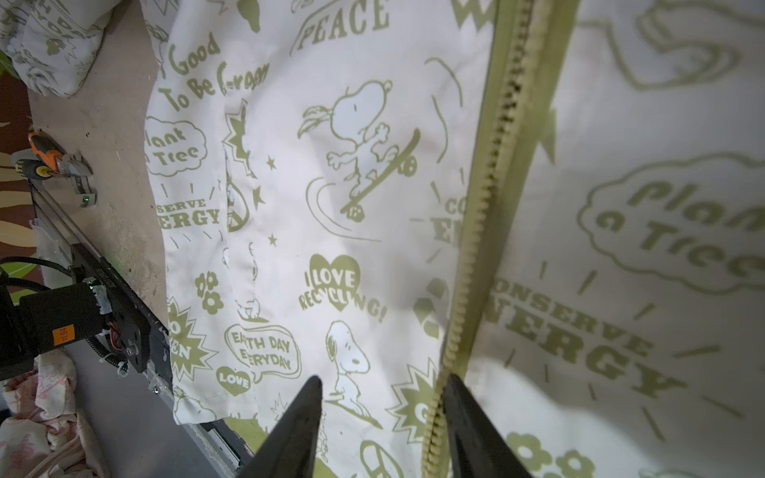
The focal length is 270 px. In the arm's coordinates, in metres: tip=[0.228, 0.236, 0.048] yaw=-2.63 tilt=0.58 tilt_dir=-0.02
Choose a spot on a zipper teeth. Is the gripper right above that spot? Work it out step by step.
Zipper teeth: pixel (527, 60)
Spot straight below the gripper: (419, 342)
Offset right in the picture ≈ 0.034 m
Offset up in the picture ≈ 0.102 m
Picture right, in the arm's axes = (cos(yaw), sin(yaw)) = (cos(-2.63), sin(-2.63)) = (-0.872, -0.490)
Picture up, in the arm's axes = (-sin(yaw), cos(yaw)) = (0.490, -0.872)
Move = offset right × picture right + offset up × picture up = 0.034 × (-0.872, -0.490) + 0.102 × (0.490, -0.872) = (0.020, -0.106) m
Goal = tip + move = (0.228, 0.236) + (0.020, -0.106) = (0.248, 0.130) m
Distance to move = √(0.020² + (-0.106)²) = 0.108 m
Lined up (within 0.02 m)? 0.108 ≥ 0.02, so no
